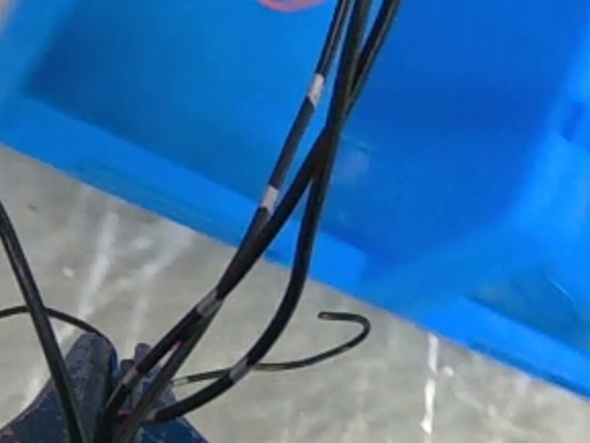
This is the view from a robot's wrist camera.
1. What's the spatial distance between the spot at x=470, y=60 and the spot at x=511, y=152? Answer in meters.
0.047 meters
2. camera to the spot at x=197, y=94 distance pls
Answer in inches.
12.3 inches
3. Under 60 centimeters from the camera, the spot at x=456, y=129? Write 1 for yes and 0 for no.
1
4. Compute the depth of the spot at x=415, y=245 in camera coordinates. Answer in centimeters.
27.8 centimeters
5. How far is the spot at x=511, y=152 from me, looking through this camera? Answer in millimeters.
260 millimeters
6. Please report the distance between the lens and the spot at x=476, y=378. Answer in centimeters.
39.4 centimeters
